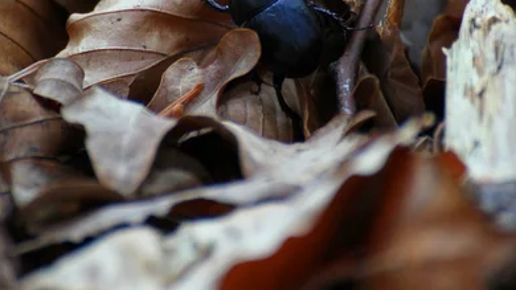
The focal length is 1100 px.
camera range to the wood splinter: 12.0 centimeters.
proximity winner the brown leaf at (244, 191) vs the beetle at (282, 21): The brown leaf.
